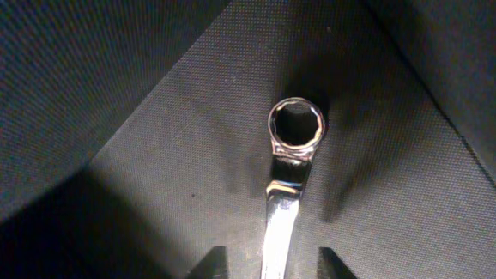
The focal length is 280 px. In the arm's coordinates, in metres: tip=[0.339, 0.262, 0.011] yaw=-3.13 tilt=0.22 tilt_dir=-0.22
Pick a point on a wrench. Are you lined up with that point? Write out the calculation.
Wrench: pixel (295, 129)
Spot straight below the gripper: (280, 228)
Gap right in the picture ≈ 0.004 m
Gap up in the picture ≈ 0.040 m
Picture right, in the arm's axes = (cos(yaw), sin(yaw)) = (cos(-3.13), sin(-3.13)) = (-1.000, -0.012)
Picture up, in the arm's axes = (-sin(yaw), cos(yaw)) = (0.012, -1.000)
Move = gap right * picture right + gap up * picture up = 0.004 * (-1.000, -0.012) + 0.040 * (0.012, -1.000) = (-0.004, -0.040) m
New position = tip + move = (0.339, 0.262) + (-0.004, -0.040) = (0.335, 0.222) m
Length of the move = sqrt((-0.004)^2 + (-0.040)^2) = 0.040 m
Lined up (within 0.02 m)? 0.040 >= 0.02, so no
